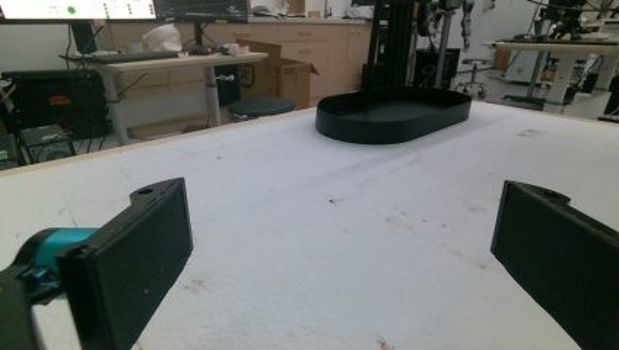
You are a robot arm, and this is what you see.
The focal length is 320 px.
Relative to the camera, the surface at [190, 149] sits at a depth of 38.2 centimeters.
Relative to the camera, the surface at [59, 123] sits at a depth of 215.0 centimeters.
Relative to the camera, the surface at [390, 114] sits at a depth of 52.6 centimeters.
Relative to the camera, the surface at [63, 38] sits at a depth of 239.3 centimeters.
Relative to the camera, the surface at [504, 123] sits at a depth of 49.0 centimeters.
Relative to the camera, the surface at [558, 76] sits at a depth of 169.6 centimeters.
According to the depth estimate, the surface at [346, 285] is 18.2 centimeters from the camera.
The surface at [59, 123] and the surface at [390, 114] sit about 247.4 centimeters from each other.
